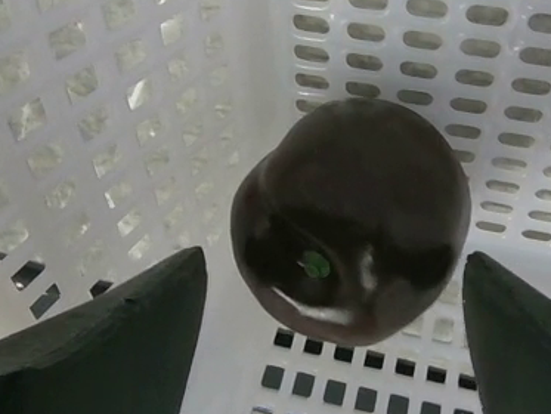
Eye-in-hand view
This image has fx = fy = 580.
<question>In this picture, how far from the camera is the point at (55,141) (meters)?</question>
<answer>0.125</answer>
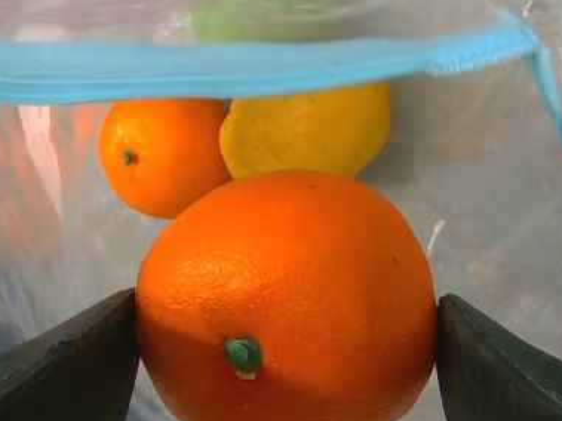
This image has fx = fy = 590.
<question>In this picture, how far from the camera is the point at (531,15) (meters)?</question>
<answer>0.239</answer>
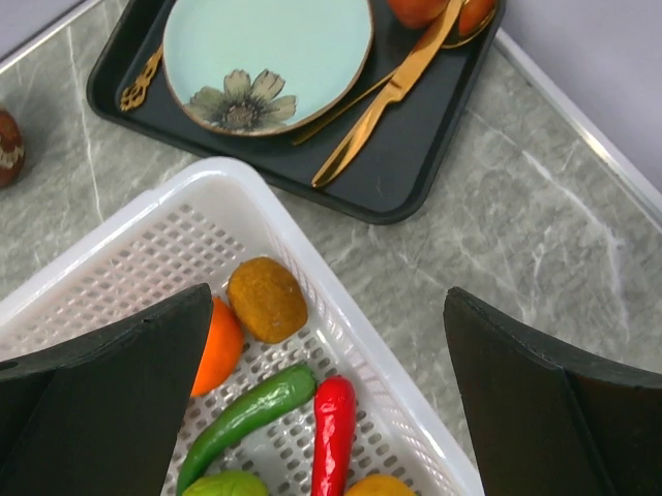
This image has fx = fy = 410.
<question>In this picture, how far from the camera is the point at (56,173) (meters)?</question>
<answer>0.403</answer>
